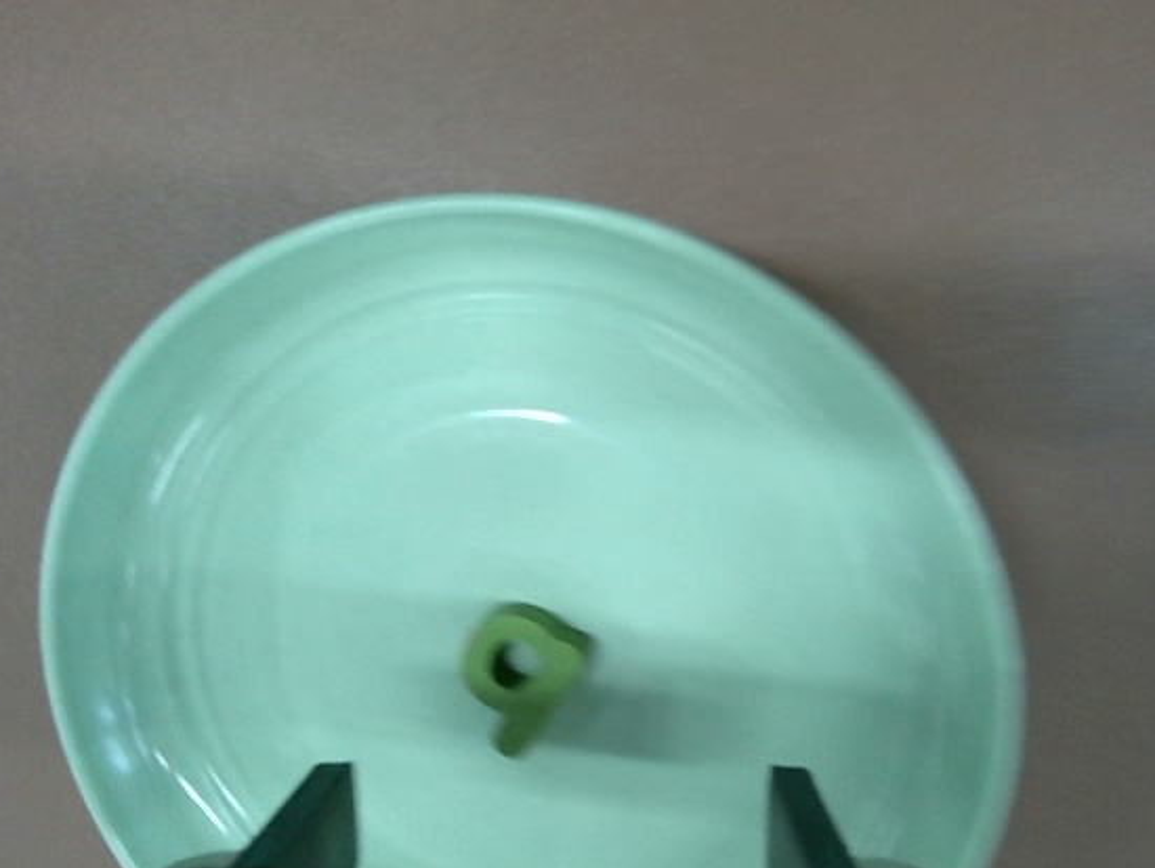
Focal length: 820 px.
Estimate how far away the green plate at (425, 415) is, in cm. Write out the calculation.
Real span ≈ 19.2 cm
Edge pixels: (43, 602), (1009, 602)
Span in pixels = 1009 - 43 = 966 px
Depth = focal length * real span / span in pixels = 820 * 19.2 / 966 = 16.3 cm
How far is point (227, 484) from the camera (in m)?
0.18
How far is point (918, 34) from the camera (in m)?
0.15
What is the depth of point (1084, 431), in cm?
16.2
